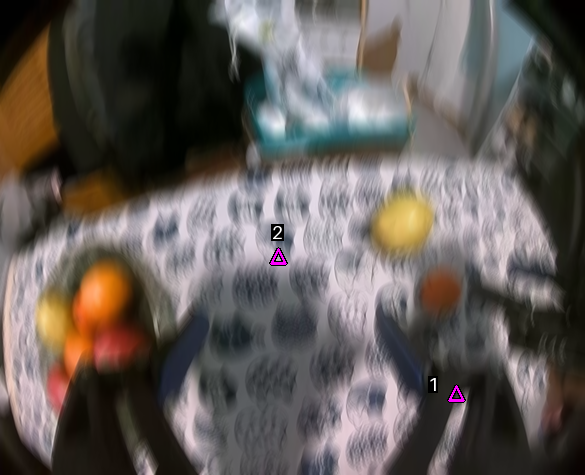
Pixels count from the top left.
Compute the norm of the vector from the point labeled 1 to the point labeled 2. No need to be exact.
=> approx 185 millimeters
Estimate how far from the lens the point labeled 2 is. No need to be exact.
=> It's 214 millimeters away.
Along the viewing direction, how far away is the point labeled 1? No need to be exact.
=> That's 46 millimeters.
